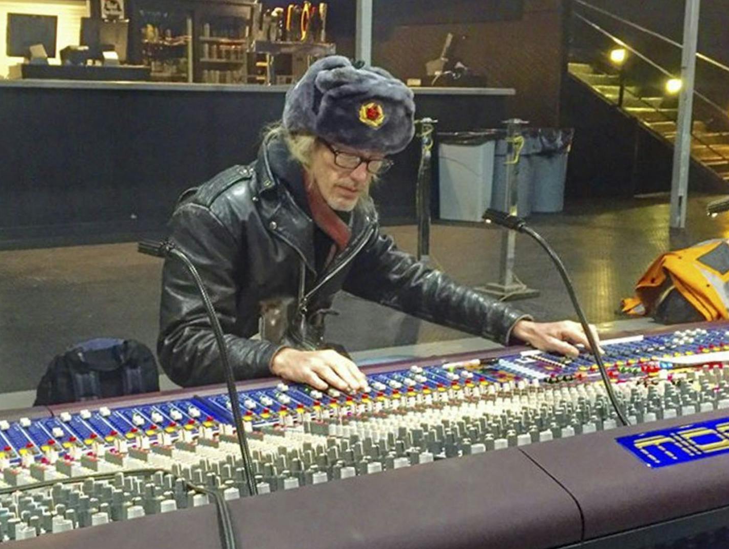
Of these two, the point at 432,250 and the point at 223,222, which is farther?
the point at 432,250

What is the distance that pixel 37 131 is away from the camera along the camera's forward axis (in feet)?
23.7

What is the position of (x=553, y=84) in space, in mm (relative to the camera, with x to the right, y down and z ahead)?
(2065, -2073, 10938)

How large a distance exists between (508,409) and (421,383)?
0.75 ft

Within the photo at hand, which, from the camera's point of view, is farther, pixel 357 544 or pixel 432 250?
pixel 432 250

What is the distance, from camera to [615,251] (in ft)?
23.0

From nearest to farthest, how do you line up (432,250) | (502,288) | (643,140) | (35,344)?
(35,344)
(502,288)
(432,250)
(643,140)

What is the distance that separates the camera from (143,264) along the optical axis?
6.37 m

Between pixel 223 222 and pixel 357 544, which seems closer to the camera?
pixel 357 544

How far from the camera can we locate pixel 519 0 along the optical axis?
1086 centimetres

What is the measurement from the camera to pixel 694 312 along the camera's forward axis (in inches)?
169

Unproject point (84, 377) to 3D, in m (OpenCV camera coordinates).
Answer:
(-0.64, 0.24, 2.29)

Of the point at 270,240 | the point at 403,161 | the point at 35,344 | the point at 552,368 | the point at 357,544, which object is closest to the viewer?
the point at 357,544

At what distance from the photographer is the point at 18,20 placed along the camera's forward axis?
7.67 metres

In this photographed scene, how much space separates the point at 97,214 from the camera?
754 cm

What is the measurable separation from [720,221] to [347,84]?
733 cm

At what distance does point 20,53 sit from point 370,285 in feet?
20.0

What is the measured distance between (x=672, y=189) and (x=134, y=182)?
436 centimetres

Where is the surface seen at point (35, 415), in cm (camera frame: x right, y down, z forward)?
(-51, 22, 154)

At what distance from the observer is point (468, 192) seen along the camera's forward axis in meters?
8.66

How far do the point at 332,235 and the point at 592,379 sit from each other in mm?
744

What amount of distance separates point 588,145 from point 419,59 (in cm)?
262

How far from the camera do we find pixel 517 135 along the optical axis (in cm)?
604
